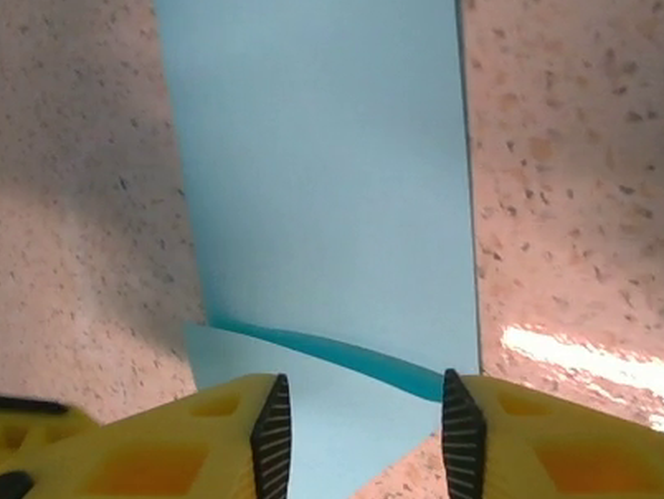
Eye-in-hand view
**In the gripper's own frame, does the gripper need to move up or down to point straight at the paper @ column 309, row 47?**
Up

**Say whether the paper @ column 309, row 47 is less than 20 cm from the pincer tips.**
Yes

